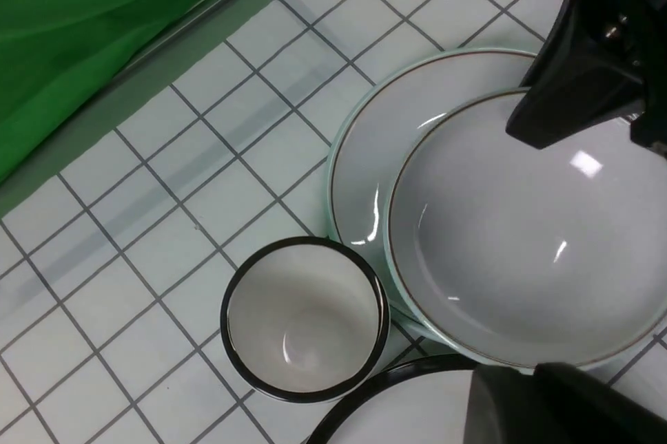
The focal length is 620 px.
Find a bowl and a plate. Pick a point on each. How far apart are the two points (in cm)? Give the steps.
Bowl: at (304, 310), depth ≈ 33.8 cm
Plate: at (540, 237), depth ≈ 34.2 cm
Difference in the image plane ≈ 13.6 cm
Depth difference = 34.2 − 33.8 = 0.4 cm
Straight-line distance = √(difference in the image plane² + depth difference²) = √(13.6² + 0.4²) = 13.6 cm
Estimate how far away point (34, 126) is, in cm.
40.5
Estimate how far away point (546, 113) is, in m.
0.277
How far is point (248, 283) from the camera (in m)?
0.293
